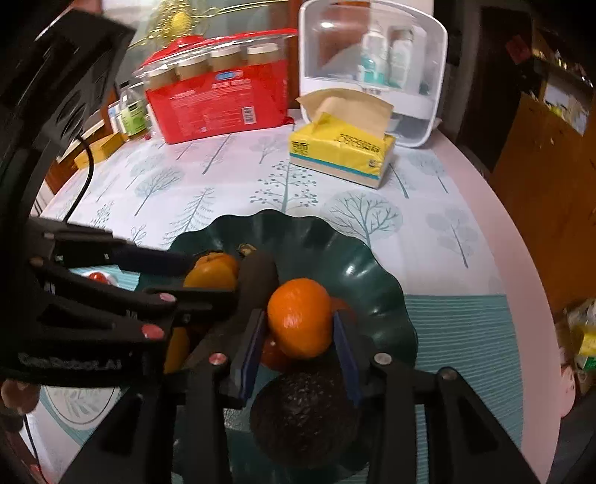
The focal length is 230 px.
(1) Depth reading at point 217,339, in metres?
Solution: Around 0.127 meters.
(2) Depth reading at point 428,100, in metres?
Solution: Around 0.271 meters.
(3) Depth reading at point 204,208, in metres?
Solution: Around 0.265 meters.
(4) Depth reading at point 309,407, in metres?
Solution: Around 0.091 meters.
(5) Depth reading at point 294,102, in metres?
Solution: Around 0.465 meters.
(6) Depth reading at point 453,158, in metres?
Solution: Around 0.354 meters.
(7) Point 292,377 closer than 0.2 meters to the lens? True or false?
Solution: True.
